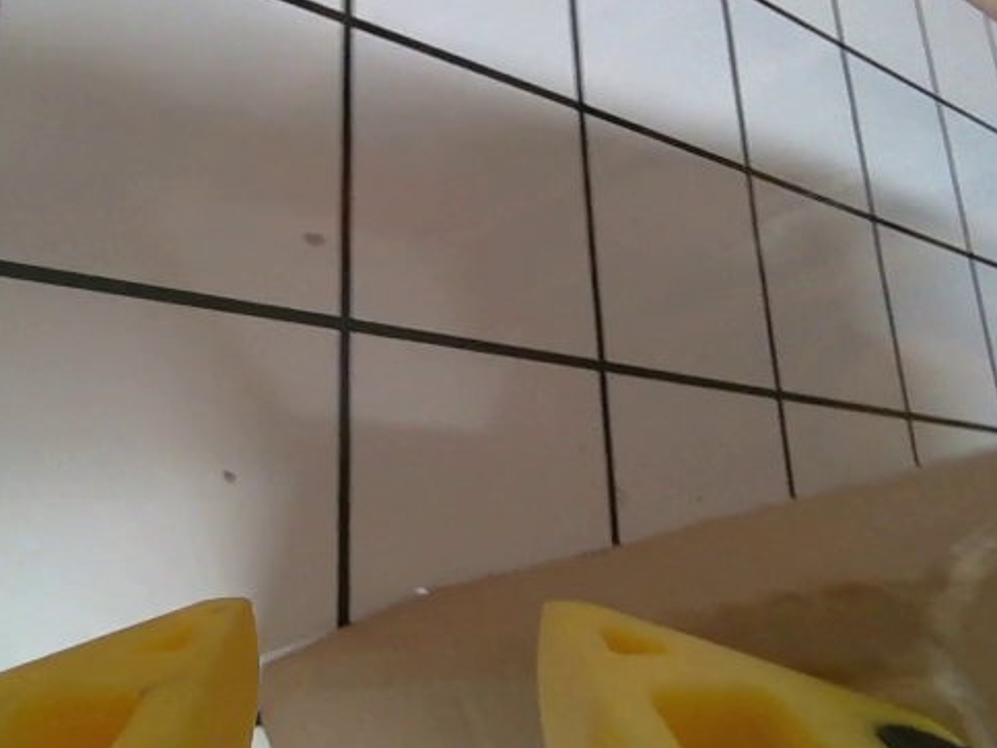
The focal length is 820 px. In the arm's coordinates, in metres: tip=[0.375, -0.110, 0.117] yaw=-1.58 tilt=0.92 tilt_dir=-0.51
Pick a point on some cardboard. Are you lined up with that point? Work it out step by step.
Cardboard: at (363, 744)
Spot straight below the gripper: (132, 621)
Gap right in the picture ~ 0.029 m
Gap up in the picture ~ -0.021 m
Picture right, in the arm's axes = (cos(yaw), sin(yaw)) = (cos(-1.58), sin(-1.58)) = (-0.009, -1.000)
Picture up, in the arm's axes = (-sin(yaw), cos(yaw)) = (1.000, -0.009)
Move = gap right * picture right + gap up * picture up = 0.029 * (-0.009, -1.000) + (-0.021) * (1.000, -0.009) = (-0.021, -0.029) m
Goal = tip + move = (0.375, -0.110) + (-0.021, -0.029) = (0.354, -0.139) m
Distance to move = sqrt((-0.021)**2 + (-0.029)**2) = 0.036 m
Lined up (within 0.02 m)? 0.036 >= 0.02, so no
